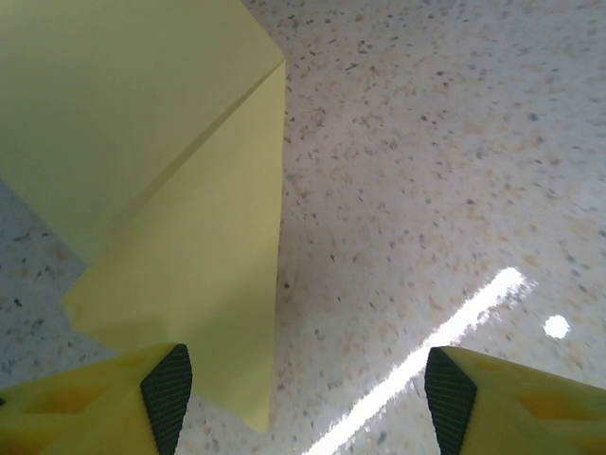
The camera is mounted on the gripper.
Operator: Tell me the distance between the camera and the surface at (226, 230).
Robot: About 147 millimeters from the camera.
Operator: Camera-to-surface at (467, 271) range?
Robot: Roughly 153 millimeters.
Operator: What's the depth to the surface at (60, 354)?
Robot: Depth: 147 millimeters.
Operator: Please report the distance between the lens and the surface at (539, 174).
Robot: About 156 millimeters from the camera.
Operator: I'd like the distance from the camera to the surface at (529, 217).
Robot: It's about 155 millimeters away.
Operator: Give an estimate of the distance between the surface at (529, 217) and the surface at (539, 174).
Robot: Close to 19 millimeters.
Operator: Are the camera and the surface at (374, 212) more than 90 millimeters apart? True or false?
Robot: True.
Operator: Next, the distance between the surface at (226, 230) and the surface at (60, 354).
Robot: ~84 millimeters
